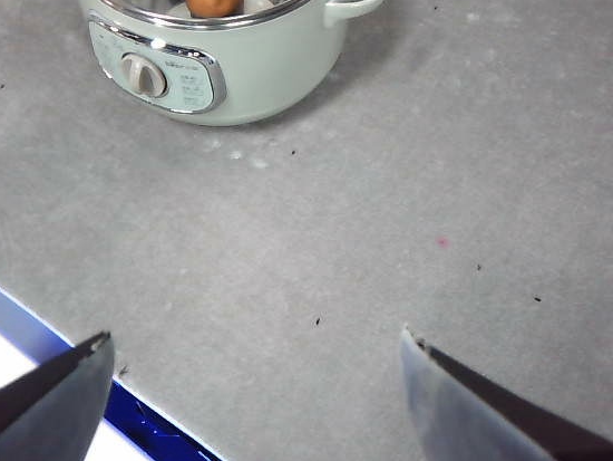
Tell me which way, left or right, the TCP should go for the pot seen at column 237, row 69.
left
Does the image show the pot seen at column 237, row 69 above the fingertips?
yes
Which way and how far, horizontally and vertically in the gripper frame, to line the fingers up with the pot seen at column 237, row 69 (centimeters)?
2.1 cm to the left; 5.9 cm up
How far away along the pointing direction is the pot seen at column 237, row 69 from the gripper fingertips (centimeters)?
around 30.9 cm
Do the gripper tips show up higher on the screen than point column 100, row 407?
yes
